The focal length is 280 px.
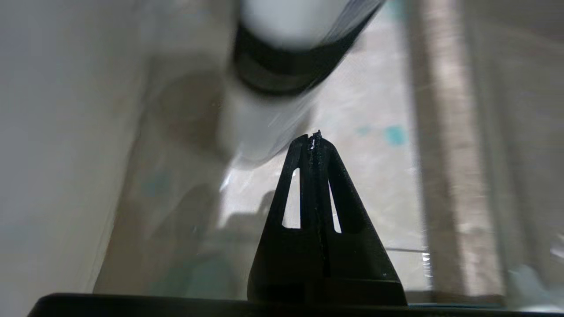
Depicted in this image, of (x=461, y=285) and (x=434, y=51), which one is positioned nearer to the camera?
(x=461, y=285)

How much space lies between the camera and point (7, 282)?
0.695 ft

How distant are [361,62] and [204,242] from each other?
0.934ft

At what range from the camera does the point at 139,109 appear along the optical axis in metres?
0.27

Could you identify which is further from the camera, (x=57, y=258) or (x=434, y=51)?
(x=434, y=51)

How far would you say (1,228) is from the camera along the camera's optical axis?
0.719ft

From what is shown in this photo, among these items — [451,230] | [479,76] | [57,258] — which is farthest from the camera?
[479,76]

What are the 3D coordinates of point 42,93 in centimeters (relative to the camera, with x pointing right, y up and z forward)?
(-21.8, 5.8, 25.3)

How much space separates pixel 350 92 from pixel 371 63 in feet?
0.20

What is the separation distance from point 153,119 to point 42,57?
115mm

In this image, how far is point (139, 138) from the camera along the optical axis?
267 mm

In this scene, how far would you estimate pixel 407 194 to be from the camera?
324 mm

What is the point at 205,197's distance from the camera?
0.27 meters

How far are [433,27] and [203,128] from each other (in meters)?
0.31

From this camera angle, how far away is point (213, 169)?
27.7 centimetres

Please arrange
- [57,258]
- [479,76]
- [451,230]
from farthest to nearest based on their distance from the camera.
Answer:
[479,76] → [451,230] → [57,258]

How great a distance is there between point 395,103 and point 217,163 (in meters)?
0.23

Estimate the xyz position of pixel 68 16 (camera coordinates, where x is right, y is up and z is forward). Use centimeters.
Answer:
(-21.6, 14.1, 28.1)

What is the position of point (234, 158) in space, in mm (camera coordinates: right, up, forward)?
(-50, -1, 285)

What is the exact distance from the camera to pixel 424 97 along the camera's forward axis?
34.4 cm

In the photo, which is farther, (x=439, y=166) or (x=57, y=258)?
(x=439, y=166)

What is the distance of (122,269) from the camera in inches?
9.09

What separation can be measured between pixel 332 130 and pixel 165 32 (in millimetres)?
213
